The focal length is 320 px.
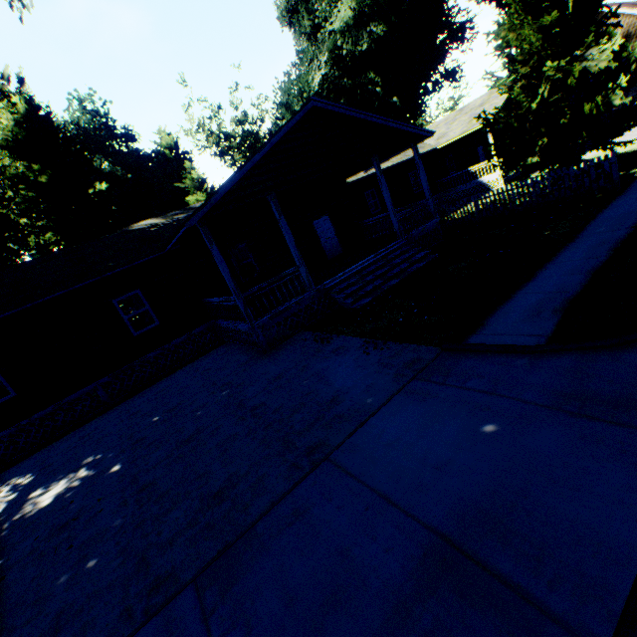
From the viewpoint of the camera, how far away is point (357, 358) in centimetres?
736

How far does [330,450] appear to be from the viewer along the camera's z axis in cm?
489

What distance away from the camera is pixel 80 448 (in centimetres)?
942

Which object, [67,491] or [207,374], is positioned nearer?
[67,491]

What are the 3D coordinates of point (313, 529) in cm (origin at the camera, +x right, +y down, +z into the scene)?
(-6, 246, 373)

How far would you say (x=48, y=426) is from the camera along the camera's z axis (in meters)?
13.4

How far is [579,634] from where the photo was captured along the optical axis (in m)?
2.16

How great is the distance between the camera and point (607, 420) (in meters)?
3.46

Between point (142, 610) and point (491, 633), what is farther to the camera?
point (142, 610)

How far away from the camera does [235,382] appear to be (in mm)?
9148

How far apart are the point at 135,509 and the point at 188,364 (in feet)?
26.4

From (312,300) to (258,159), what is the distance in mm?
4718

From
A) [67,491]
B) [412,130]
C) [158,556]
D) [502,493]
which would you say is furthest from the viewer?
[412,130]

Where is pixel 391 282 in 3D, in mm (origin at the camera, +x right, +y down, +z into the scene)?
(2622, -1302, 11414)

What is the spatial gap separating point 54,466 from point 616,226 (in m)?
16.3

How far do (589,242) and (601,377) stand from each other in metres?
5.52

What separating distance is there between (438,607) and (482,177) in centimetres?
2710

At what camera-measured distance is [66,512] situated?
643cm

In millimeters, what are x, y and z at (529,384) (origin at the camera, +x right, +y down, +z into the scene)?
(2897, 911, 4383)

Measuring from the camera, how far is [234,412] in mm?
7426

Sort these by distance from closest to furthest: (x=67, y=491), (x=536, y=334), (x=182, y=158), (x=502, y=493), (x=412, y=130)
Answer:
(x=502, y=493) < (x=536, y=334) < (x=67, y=491) < (x=412, y=130) < (x=182, y=158)

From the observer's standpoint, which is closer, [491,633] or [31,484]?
[491,633]

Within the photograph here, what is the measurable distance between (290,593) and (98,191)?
37081mm
